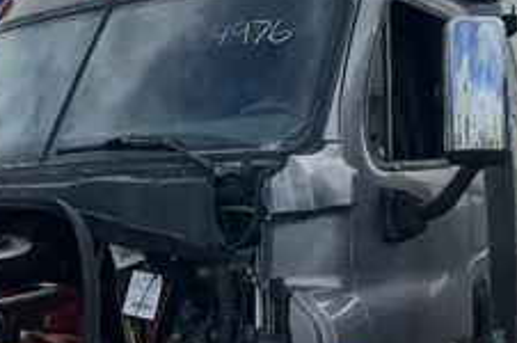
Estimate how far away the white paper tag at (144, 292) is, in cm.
361.1
